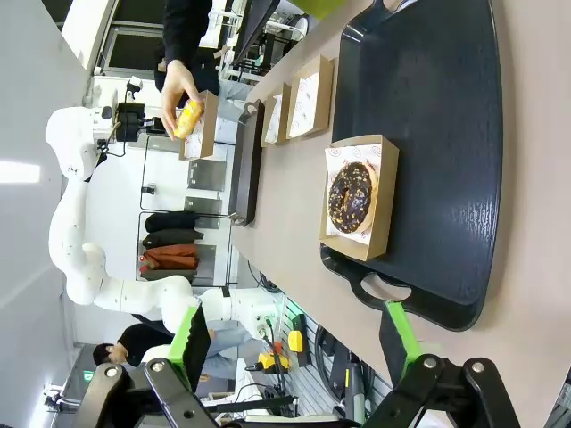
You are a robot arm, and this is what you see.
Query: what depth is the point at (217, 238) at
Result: 4.50 meters
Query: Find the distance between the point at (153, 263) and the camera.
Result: 3.97 meters
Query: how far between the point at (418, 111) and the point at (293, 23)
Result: 3.63 meters
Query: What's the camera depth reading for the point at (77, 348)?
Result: 3.78 meters
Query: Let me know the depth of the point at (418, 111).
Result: 0.33 meters
